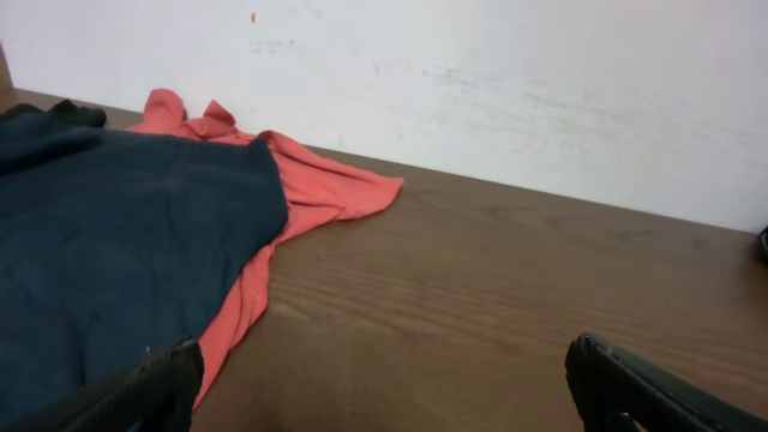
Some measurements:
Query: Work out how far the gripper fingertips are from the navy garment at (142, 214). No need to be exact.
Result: 0.31 m
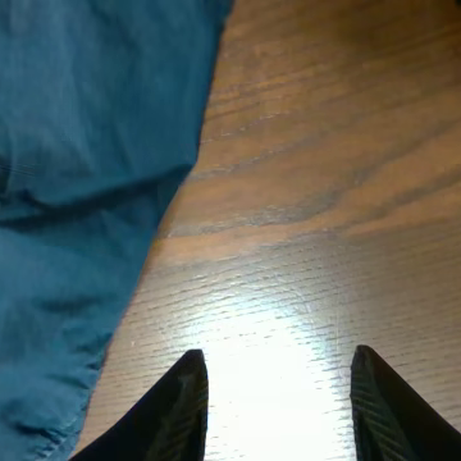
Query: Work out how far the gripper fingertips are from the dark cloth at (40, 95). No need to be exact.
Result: 0.22 m
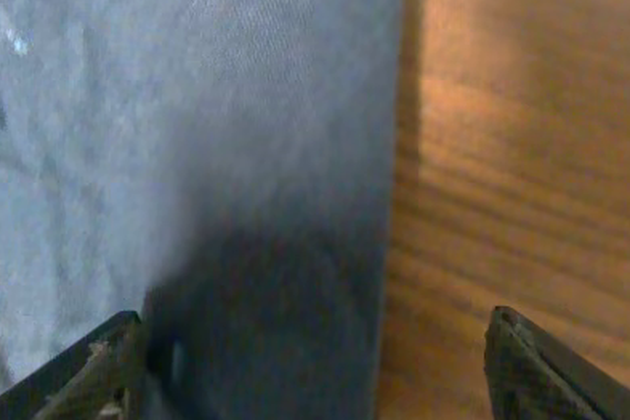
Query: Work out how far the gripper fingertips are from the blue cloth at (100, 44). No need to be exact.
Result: 0.08 m
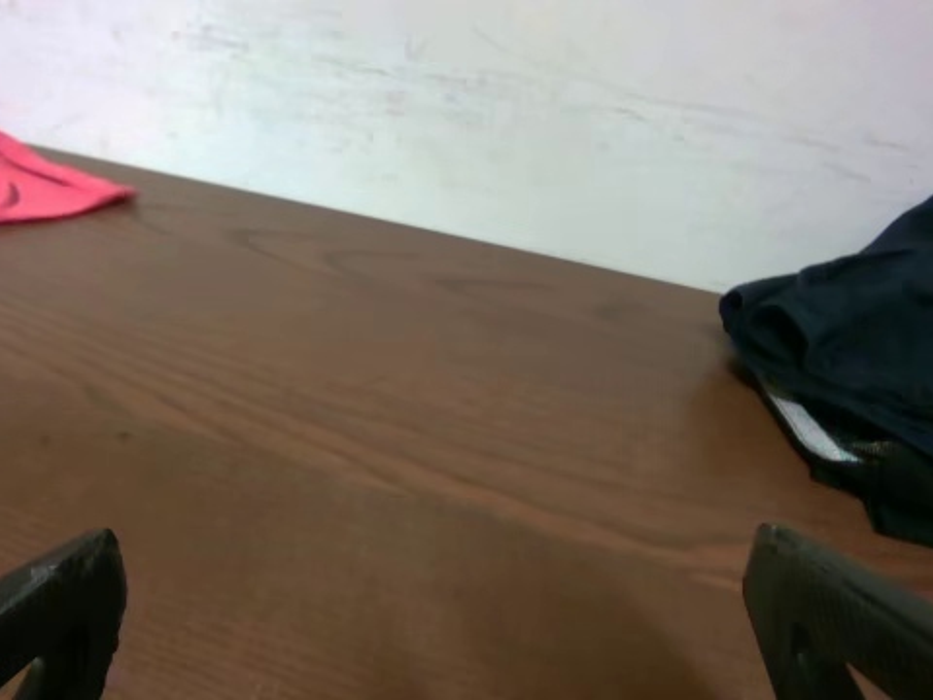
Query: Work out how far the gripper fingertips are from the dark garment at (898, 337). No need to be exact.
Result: 0.43 m
